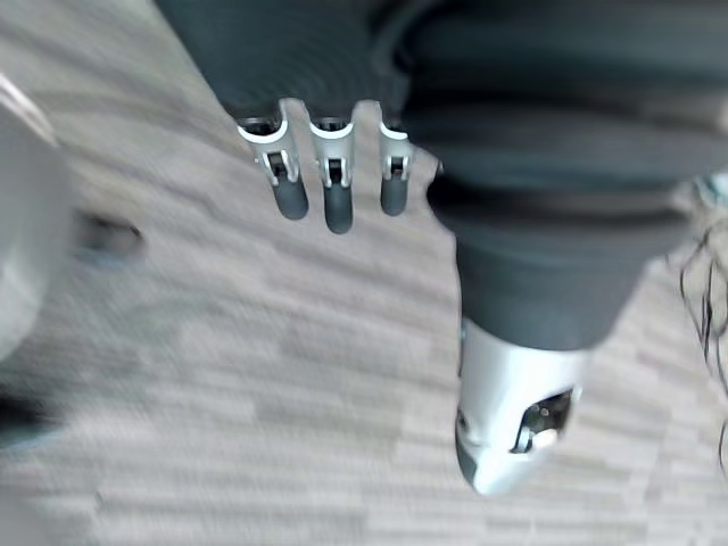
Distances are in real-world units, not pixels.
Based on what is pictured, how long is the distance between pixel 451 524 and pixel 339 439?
0.38 m

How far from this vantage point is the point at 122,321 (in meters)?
0.50

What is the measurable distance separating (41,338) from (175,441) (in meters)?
0.24

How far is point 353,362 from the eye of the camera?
0.66 m

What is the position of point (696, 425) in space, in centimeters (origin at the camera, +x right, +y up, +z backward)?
(113.0, -50.4, -121.5)

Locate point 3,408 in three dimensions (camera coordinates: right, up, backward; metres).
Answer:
(-0.498, -0.170, -0.460)

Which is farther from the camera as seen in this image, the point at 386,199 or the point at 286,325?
the point at 286,325

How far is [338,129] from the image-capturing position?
13.8cm

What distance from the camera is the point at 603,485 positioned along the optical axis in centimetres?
101.6

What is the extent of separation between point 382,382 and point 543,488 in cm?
58.5

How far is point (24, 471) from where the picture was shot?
0.47 m

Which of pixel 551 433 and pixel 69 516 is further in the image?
pixel 69 516

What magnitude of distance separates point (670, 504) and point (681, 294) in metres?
0.76

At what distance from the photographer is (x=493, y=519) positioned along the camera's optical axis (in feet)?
2.77

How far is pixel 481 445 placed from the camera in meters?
0.15

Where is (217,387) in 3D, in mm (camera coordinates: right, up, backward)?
(-255, -171, -565)

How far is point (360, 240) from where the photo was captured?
634 millimetres

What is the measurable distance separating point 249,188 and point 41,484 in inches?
20.39

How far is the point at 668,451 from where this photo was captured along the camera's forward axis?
3.790 ft

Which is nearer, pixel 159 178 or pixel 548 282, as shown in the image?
pixel 548 282

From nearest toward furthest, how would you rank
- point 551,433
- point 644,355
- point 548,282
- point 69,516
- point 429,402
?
point 548,282
point 551,433
point 69,516
point 429,402
point 644,355

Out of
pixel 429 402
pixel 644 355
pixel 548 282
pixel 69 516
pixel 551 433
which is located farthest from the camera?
pixel 644 355

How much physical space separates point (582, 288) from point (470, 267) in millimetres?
21
